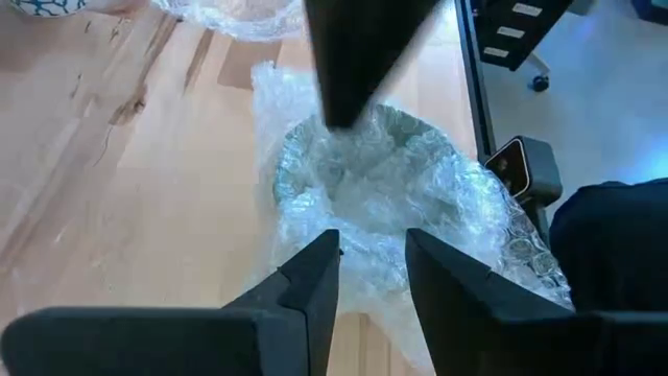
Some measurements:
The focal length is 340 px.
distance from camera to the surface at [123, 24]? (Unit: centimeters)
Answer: Its depth is about 29.4cm.
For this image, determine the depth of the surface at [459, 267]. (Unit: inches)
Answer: The camera is 3.1in from the surface at [459, 267].
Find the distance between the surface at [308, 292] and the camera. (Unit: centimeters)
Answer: The depth is 6.8cm.
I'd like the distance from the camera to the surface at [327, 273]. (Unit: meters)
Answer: 0.083m, roughly.
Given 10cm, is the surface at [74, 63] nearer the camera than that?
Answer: No
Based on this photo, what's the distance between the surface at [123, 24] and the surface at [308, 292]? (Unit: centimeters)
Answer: The distance is about 33.5cm.
